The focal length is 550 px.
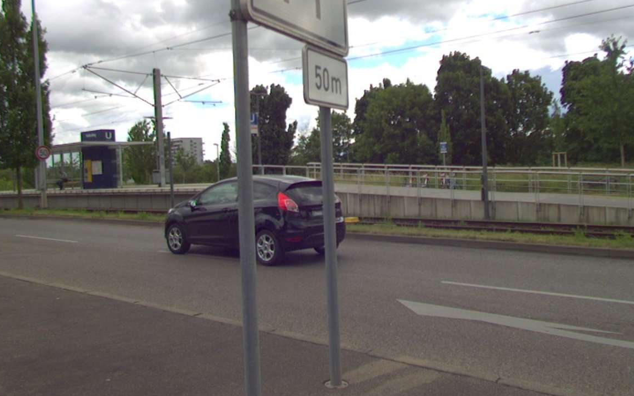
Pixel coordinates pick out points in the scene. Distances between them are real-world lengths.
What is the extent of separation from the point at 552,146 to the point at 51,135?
33.6m

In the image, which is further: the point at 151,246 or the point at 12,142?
the point at 12,142

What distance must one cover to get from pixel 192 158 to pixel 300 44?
48.5 metres

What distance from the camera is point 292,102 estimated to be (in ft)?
188

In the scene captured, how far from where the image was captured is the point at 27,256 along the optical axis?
10867mm

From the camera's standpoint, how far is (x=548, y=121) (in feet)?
136

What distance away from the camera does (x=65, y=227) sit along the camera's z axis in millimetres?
17339

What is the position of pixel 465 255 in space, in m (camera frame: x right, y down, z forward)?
(2.56, 0.95, 9.60)

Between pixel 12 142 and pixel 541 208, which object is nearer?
pixel 541 208

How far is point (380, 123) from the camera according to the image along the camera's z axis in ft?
141

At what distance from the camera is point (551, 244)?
32.0 feet

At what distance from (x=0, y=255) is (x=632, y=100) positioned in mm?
29620

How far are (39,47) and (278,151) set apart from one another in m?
32.5

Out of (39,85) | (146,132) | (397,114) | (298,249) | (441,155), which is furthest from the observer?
(146,132)

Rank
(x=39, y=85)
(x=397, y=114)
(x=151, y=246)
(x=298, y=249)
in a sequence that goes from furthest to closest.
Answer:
(x=397, y=114), (x=39, y=85), (x=151, y=246), (x=298, y=249)

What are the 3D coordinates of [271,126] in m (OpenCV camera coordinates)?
(-4.67, -7.20, 56.34)

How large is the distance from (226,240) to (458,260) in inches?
155

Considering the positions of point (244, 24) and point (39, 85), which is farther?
point (39, 85)

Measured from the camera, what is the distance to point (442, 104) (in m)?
43.5

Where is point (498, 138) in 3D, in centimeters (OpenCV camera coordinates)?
(1406, -448, 4261)

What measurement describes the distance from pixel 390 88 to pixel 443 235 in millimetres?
33034

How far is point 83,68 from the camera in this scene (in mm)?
26696

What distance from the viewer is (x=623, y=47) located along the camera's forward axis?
2891cm
